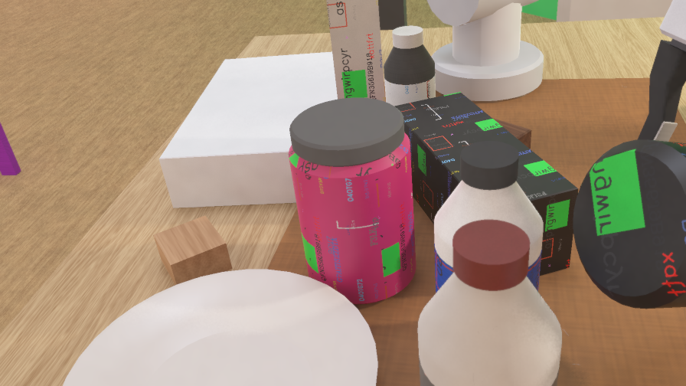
Prompt: How far into the scene is the box at (245, 131), counting from the camera, in metres?
Response: about 0.592 metres

Prompt: Checking: how far is the block at (193, 250) from the box at (245, 131), in metres?
Response: about 0.150 metres

Prompt: Say the depth of the bottle at (488, 315). In metres, please.
Response: about 0.246 metres

